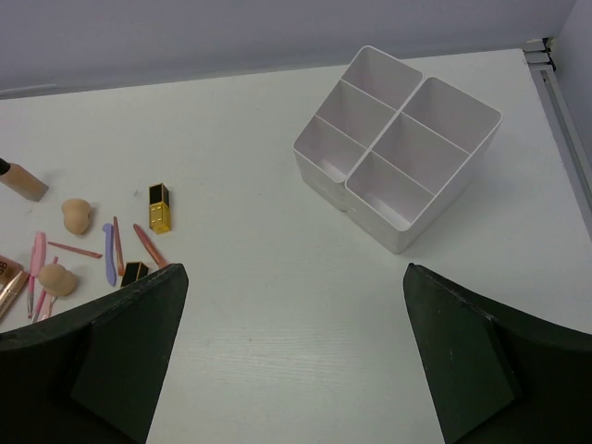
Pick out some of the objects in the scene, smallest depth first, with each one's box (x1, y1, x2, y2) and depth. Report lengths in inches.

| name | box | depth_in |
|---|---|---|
| white divided storage box | [294, 46, 502, 253] | 17.6 |
| beige round makeup sponge | [37, 264, 78, 297] | 18.8 |
| yellow and black box | [149, 183, 171, 234] | 20.3 |
| beige round makeup sponge | [62, 199, 92, 235] | 21.3 |
| pink brush | [28, 232, 46, 319] | 21.7 |
| brown cosmetic bottle | [0, 158, 48, 202] | 22.1 |

